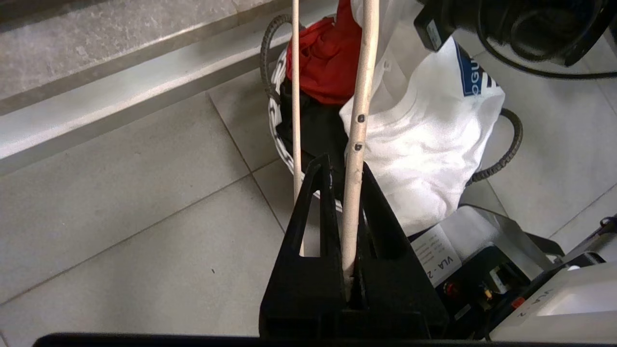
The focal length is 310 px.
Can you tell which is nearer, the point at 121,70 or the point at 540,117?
the point at 121,70

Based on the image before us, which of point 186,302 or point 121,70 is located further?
point 186,302

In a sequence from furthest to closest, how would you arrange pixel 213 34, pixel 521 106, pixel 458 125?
pixel 521 106, pixel 213 34, pixel 458 125

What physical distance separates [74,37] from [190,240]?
0.469m

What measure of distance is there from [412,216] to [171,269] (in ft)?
1.875

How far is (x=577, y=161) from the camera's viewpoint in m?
1.065

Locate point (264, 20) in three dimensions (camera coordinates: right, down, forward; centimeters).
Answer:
(-8.8, -32.7, 65.3)

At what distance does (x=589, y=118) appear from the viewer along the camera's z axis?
1096 millimetres

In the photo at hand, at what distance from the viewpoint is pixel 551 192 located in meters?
1.027

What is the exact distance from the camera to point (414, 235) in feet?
2.003

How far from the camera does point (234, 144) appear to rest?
31.90 inches

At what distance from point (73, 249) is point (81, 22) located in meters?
0.490

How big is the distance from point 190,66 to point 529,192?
1.072 meters

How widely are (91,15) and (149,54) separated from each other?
9.5 centimetres

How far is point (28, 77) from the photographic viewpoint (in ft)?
1.551

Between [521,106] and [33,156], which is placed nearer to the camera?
[33,156]

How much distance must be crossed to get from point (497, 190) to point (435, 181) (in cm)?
61.6

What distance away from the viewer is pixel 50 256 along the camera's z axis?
694 mm

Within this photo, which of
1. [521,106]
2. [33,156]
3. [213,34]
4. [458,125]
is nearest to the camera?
[458,125]

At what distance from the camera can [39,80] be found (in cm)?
47.6

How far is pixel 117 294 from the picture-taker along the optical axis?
715 millimetres

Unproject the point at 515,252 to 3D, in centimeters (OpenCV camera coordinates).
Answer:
(43.9, 15.9, 65.1)

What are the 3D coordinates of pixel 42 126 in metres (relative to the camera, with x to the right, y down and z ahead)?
(-0.529, -0.102, 0.623)
